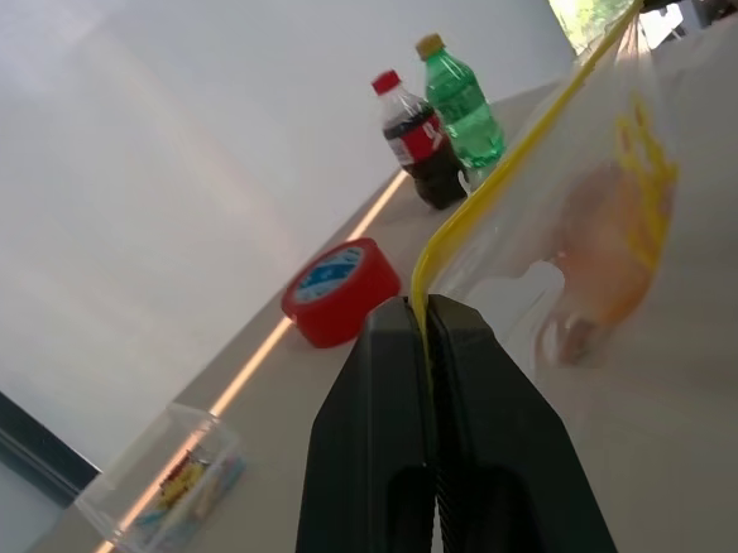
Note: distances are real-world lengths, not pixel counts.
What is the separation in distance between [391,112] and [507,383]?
0.514 meters

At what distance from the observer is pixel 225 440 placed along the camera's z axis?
16.09 inches

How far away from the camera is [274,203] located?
35.13 inches

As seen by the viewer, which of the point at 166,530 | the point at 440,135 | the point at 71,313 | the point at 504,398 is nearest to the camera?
the point at 504,398

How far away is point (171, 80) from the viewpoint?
770 mm

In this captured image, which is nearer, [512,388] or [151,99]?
[512,388]

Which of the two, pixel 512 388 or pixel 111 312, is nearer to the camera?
pixel 512 388

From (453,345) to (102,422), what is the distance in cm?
81.7

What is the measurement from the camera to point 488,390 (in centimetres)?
6.8

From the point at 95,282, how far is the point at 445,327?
30.36 inches

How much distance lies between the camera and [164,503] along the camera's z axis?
0.397 metres

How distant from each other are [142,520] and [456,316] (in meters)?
0.415

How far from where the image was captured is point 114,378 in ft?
2.471

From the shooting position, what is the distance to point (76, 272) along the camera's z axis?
28.22 inches

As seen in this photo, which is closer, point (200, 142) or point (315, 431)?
point (315, 431)

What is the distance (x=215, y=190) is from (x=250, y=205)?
2.63 inches

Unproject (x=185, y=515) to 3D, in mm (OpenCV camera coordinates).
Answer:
(-139, 182, 379)

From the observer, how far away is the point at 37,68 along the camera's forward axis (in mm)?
670

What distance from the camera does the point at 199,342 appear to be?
82.4 cm

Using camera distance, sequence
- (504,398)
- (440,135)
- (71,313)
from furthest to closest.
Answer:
1. (71,313)
2. (440,135)
3. (504,398)

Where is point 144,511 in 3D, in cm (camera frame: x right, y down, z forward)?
(-18.2, 19.2, 40.4)

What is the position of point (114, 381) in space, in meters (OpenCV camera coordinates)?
(-0.384, 0.160, 0.753)

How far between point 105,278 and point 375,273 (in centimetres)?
46.5
